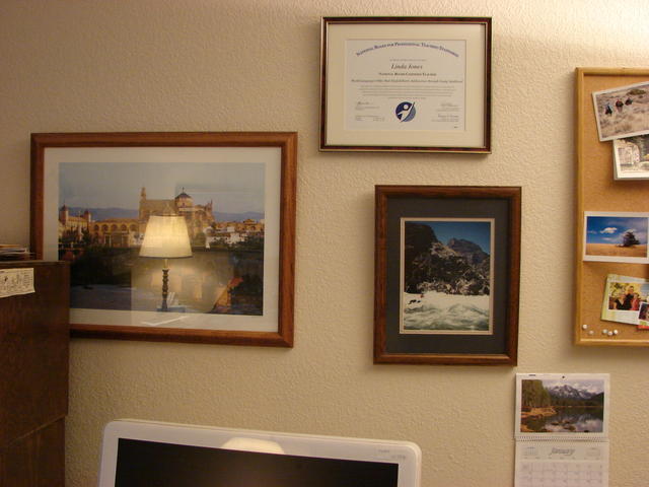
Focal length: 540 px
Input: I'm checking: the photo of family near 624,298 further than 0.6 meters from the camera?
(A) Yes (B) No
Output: (A) Yes
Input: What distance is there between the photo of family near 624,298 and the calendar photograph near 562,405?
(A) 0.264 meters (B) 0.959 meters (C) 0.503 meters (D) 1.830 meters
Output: (A) 0.264 meters
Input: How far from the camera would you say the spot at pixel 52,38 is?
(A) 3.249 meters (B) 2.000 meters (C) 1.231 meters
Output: (C) 1.231 meters
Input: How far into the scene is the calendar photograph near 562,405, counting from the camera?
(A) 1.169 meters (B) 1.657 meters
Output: (A) 1.169 meters
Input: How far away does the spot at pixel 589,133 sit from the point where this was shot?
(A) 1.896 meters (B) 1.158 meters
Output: (B) 1.158 meters
